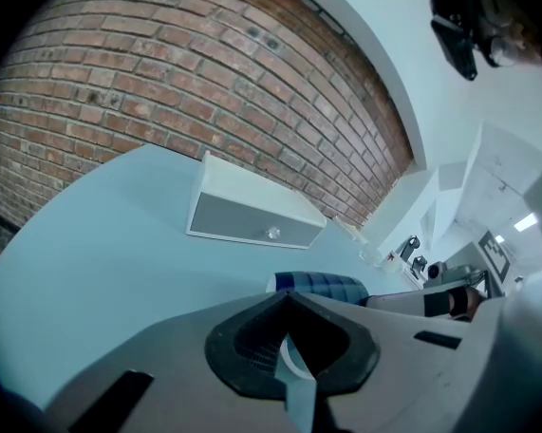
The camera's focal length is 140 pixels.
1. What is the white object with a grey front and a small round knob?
It is a small box with a drawer.
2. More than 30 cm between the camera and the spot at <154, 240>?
no
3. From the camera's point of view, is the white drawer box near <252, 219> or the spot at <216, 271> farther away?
The white drawer box near <252, 219> is deeper.
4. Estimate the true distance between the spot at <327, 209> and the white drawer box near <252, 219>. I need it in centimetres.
Approximately 62.0 cm.
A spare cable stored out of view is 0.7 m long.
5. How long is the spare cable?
0.7 m
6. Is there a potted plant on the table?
No, there is no potted plant on the table.
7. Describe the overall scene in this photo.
A wide, distorted view shows a pale blue-grey tabletop with a white box and a dark blue cylindrical object on it, beside a red-brown brick wall. A dark gripper is at the bottom of the view. White walls and other equipment can be seen in the room on the right.
